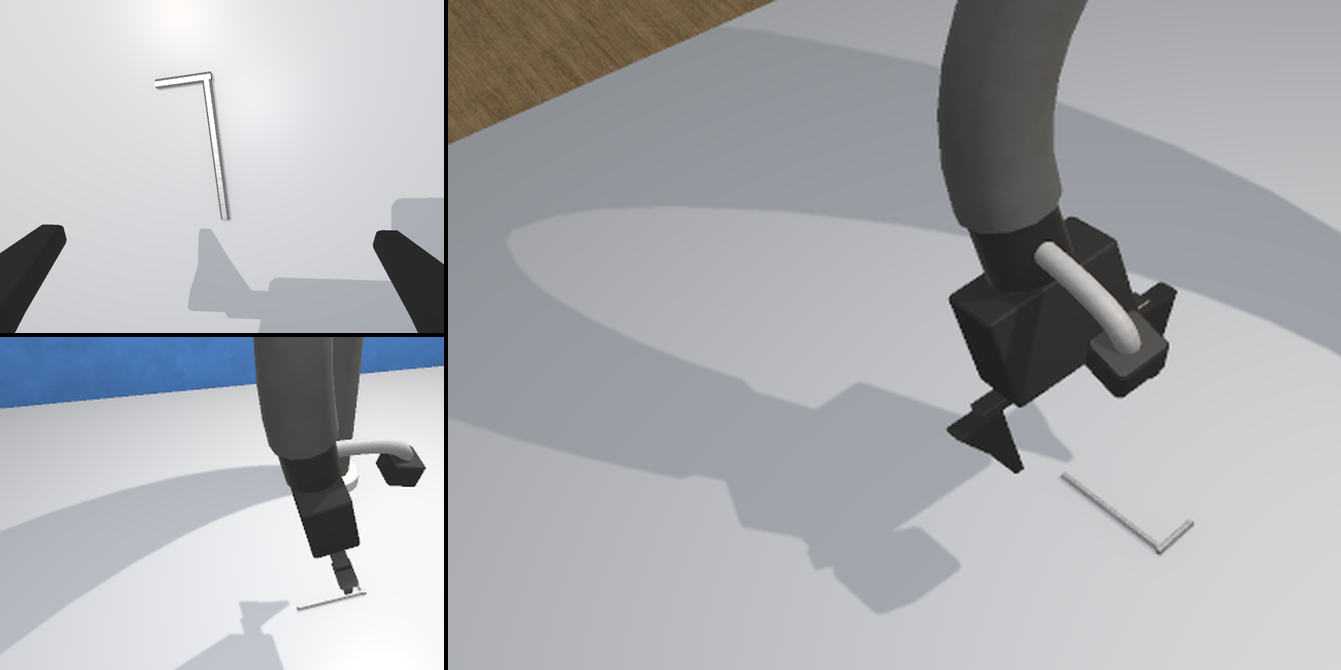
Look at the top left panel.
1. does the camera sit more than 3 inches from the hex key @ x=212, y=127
yes
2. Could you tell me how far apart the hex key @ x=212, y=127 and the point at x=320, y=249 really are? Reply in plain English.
The segment joining the hex key @ x=212, y=127 and the point at x=320, y=249 has a length of 3.8 inches.
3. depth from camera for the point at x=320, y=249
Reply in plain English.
In camera coordinates, the point at x=320, y=249 has a depth of 7.9 inches.
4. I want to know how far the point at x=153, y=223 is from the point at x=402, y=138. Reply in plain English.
Taking depth into account, the point at x=153, y=223 and the point at x=402, y=138 are 6.0 inches apart.
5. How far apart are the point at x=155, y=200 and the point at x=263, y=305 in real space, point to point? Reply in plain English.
The distance of the point at x=155, y=200 from the point at x=263, y=305 is about 3.7 inches.
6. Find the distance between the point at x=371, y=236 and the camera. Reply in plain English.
From the viewpoint of this photo, the point at x=371, y=236 is 7.7 inches away.
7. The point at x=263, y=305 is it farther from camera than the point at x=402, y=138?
yes
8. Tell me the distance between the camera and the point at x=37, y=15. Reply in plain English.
The depth of the point at x=37, y=15 is 7.6 inches.
